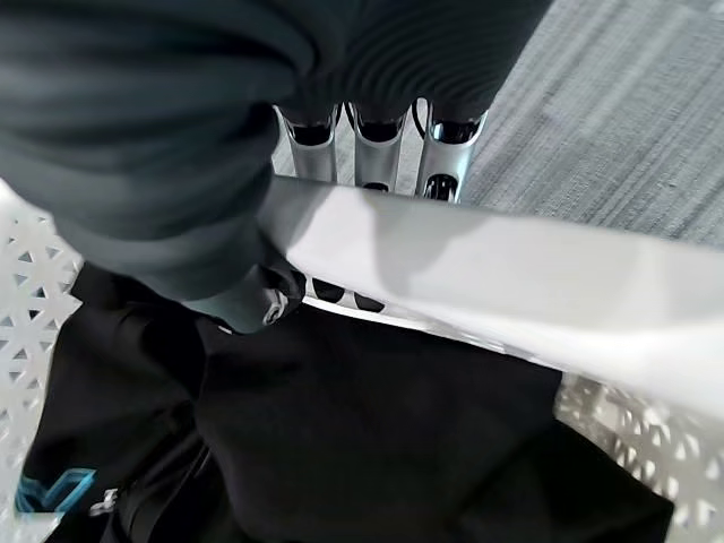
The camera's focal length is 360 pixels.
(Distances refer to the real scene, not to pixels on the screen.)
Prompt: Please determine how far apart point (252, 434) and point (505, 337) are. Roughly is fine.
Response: That's roughly 11 cm.

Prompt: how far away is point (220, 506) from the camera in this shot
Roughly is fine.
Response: Around 15 cm.

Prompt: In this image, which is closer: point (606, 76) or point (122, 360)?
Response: It's point (122, 360).

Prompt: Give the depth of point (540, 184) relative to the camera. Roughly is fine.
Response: I'd estimate 50 cm.

